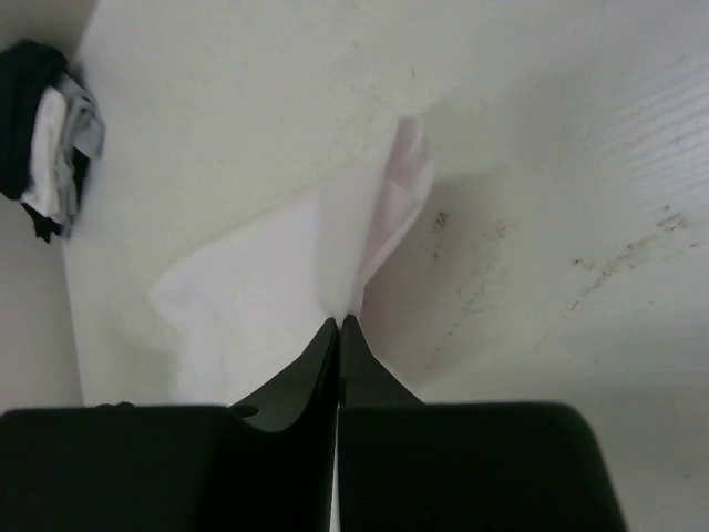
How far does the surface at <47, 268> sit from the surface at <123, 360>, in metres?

Approximately 0.363 metres

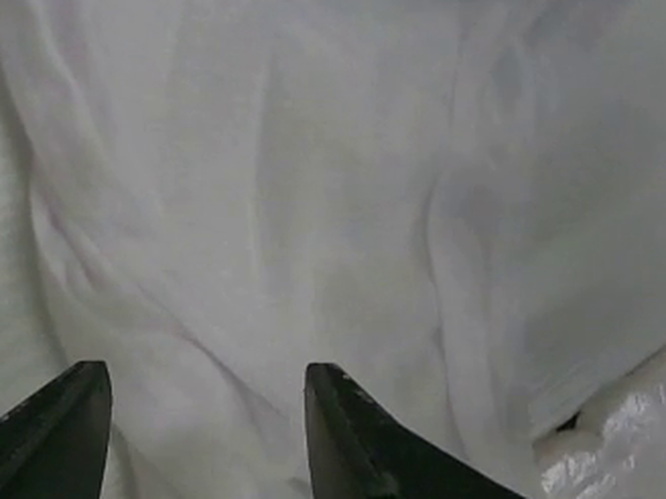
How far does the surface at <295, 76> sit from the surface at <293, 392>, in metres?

Approximately 0.086 metres

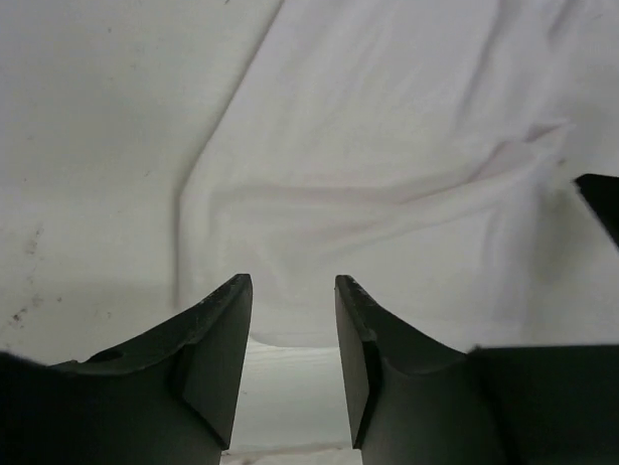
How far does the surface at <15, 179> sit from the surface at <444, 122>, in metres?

Approximately 0.316 metres

